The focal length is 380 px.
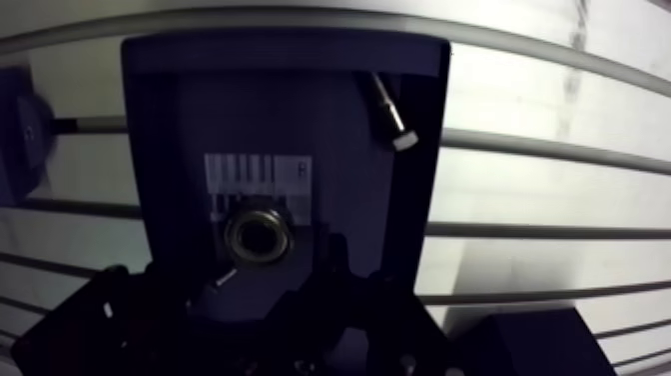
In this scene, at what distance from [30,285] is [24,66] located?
6.58 inches

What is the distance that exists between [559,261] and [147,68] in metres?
0.246

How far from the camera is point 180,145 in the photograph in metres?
0.167

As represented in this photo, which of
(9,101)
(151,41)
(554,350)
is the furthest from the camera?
(554,350)

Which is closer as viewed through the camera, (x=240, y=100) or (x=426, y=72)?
(x=426, y=72)

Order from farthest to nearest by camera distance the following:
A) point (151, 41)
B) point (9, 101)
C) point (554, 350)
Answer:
point (554, 350) > point (9, 101) > point (151, 41)

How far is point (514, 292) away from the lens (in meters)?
0.221

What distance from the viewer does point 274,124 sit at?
164 millimetres

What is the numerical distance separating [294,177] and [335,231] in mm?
34

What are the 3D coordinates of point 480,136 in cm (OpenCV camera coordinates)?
(7.4, -3.1, 17.9)

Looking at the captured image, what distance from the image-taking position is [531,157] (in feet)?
0.585

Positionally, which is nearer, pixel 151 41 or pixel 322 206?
pixel 151 41

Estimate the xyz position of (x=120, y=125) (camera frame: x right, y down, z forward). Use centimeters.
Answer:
(-11.0, -3.8, 17.6)

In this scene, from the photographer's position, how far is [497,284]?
0.215m

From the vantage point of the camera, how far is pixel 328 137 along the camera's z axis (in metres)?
0.167

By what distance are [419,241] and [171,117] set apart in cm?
12.4

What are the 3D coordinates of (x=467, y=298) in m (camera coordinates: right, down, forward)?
(0.085, 0.063, 0.224)

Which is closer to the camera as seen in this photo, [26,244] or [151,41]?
[151,41]

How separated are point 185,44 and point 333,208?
100 millimetres

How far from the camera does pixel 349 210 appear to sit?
7.21 inches

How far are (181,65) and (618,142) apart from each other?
0.738ft

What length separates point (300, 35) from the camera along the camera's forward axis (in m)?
0.126

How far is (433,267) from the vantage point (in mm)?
208
